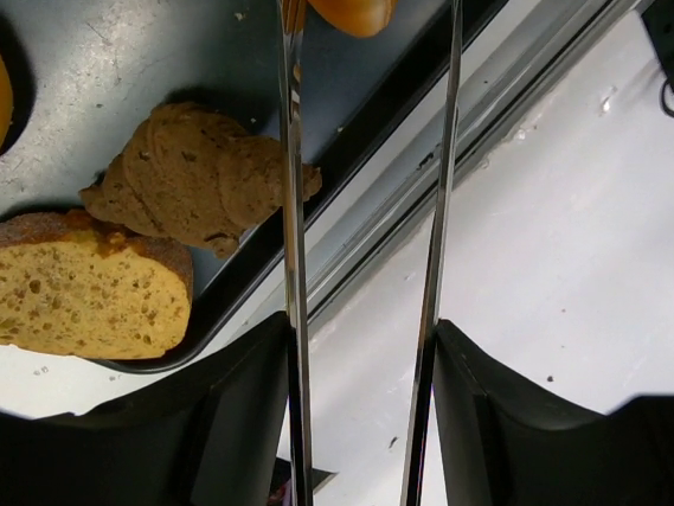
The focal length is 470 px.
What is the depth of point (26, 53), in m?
0.208
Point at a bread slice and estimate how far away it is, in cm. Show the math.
Pixel: (90, 290)
Endpoints: (95, 221), (95, 357)
Span in the image = 357 - 221 = 136 px
Real span ~ 7.3 cm
Distance = focal length * real span / span in the image = 470 * 7.3 / 136 = 25.2 cm
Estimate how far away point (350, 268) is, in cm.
32.4
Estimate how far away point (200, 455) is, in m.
0.075
